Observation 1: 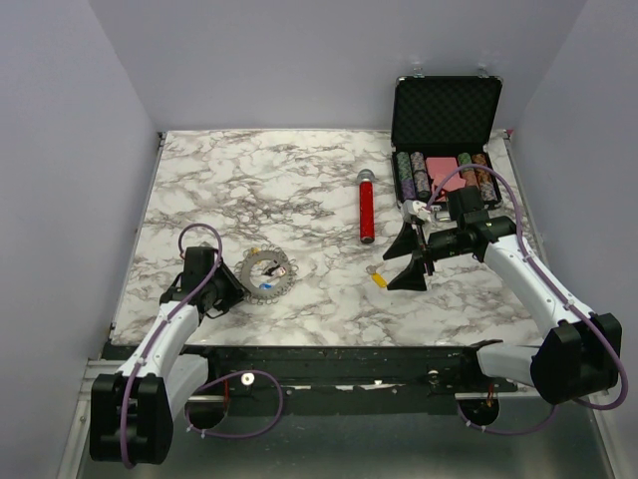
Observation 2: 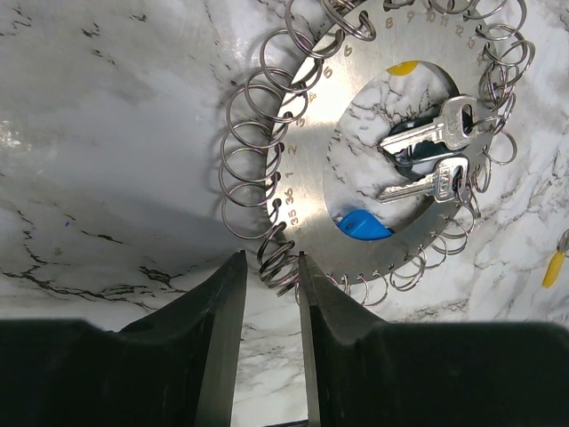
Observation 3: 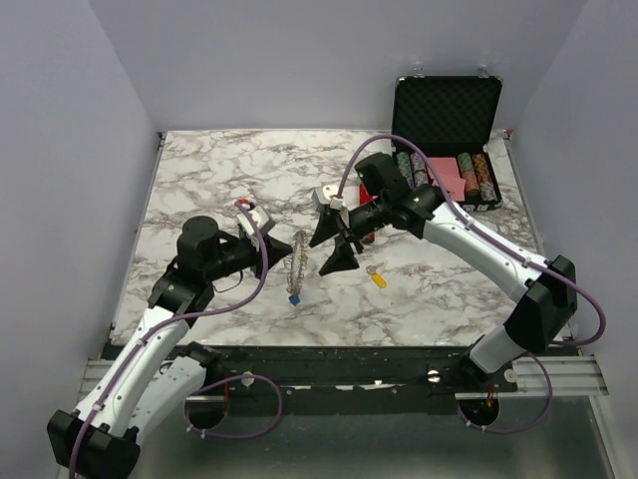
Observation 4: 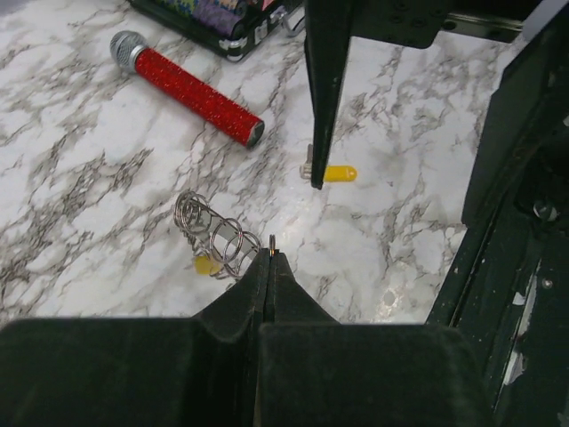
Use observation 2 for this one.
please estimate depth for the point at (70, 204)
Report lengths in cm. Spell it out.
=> eleven centimetres
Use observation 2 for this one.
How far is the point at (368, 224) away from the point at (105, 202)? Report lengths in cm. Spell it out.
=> twelve centimetres
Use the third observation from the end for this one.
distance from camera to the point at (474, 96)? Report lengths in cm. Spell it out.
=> seventeen centimetres
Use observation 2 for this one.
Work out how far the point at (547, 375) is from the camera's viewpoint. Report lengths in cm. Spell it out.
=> three centimetres
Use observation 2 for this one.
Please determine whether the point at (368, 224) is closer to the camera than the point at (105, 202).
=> no
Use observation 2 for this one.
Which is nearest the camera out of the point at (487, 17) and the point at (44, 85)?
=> the point at (44, 85)
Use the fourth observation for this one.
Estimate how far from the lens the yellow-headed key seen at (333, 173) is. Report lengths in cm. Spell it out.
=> forty-four centimetres
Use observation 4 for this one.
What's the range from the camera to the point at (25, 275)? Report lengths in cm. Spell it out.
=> thirty-five centimetres
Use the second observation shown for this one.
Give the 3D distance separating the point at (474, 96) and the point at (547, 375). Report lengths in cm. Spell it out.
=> eighteen centimetres
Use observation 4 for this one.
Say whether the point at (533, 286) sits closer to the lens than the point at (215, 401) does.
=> no
